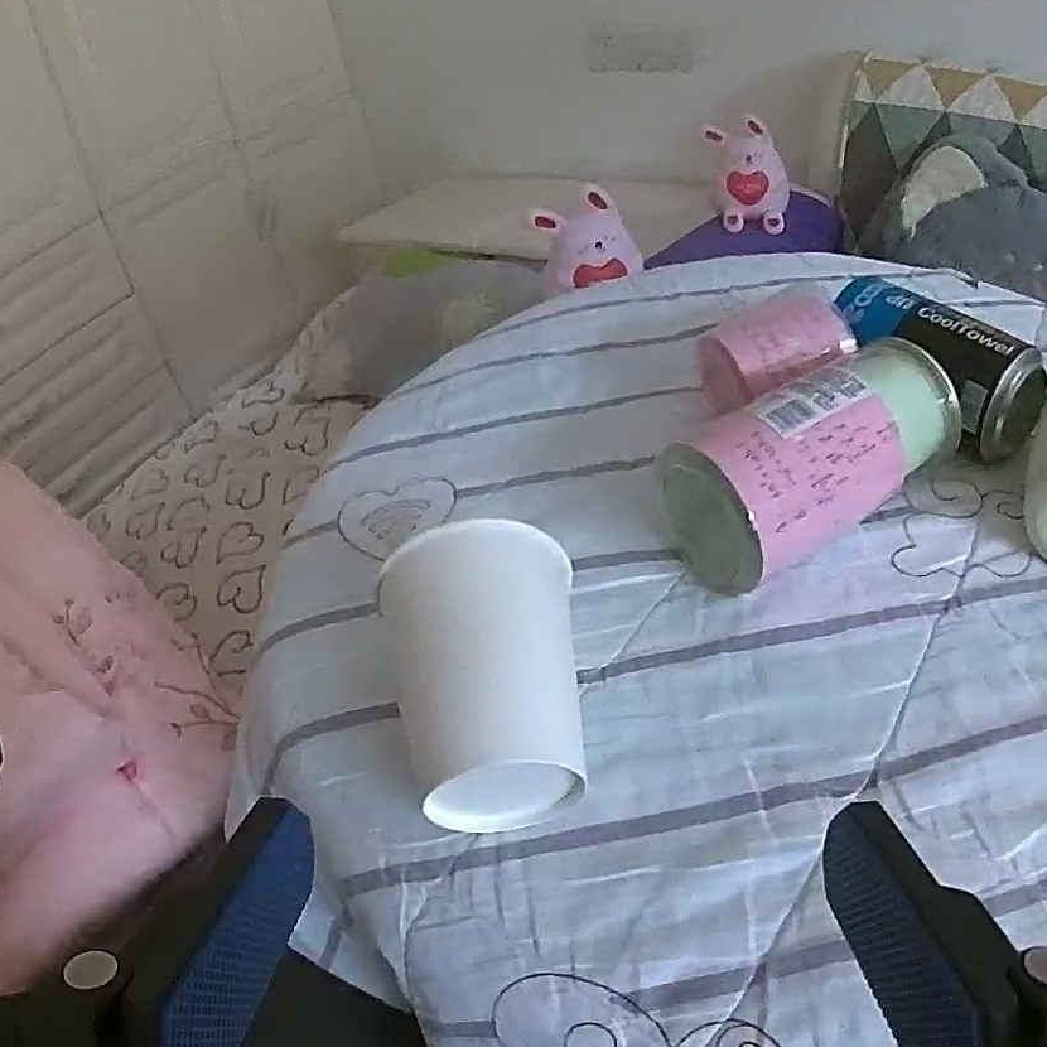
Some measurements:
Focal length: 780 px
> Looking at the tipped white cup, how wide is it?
About 2.3 inches.
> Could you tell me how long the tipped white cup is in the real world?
4.2 inches.
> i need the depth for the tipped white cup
9.4 inches or so.
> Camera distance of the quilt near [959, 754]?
Roughly 9.5 inches.
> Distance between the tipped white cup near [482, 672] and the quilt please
My estimate is 6.4 inches.
